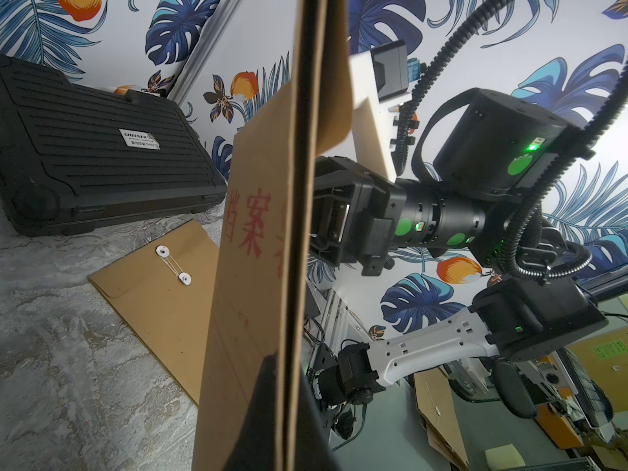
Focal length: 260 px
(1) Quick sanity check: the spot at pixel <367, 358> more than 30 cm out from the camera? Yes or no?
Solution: yes
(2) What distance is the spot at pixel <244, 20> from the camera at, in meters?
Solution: Roughly 0.650 m.
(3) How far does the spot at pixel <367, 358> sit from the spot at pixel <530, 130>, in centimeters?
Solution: 43.6 cm
